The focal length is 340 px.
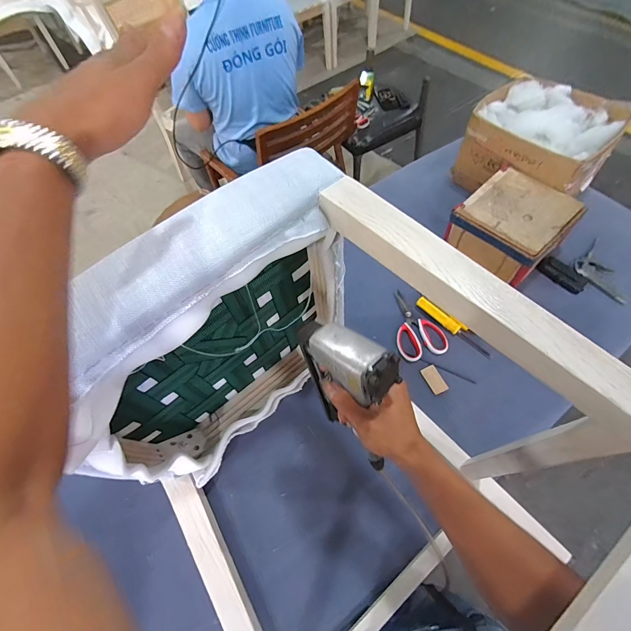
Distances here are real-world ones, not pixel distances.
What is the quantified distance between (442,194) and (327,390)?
835 millimetres

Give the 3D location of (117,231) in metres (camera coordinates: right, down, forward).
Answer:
(-1.310, -0.550, 2.301)

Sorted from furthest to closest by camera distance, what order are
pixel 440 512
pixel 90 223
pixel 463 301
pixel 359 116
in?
pixel 90 223 → pixel 359 116 → pixel 440 512 → pixel 463 301

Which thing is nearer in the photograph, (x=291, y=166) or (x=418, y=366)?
(x=291, y=166)

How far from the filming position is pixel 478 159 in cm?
91.5

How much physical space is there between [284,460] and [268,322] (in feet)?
0.940

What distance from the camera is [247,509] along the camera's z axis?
24.63 inches

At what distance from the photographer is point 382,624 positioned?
0.506 meters

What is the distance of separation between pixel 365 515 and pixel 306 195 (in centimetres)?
56.2

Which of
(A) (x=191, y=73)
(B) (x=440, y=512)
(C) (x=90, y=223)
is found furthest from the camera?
(C) (x=90, y=223)

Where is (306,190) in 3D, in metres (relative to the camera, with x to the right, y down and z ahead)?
(-0.010, -0.133, 0.370)

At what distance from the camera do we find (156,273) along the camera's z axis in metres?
0.333

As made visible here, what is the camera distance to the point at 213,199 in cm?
37.2

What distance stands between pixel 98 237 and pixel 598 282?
8.325 ft

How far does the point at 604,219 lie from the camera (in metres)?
0.938

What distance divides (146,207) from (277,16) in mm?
1568

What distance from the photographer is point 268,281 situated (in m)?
0.523

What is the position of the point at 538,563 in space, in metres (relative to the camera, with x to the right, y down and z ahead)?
(0.210, 0.234, 0.306)

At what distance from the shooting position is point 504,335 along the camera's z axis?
0.285 meters

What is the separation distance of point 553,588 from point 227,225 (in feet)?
1.504

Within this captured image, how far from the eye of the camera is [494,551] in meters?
0.317

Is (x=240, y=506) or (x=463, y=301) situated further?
(x=240, y=506)

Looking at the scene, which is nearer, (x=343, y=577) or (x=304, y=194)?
(x=304, y=194)
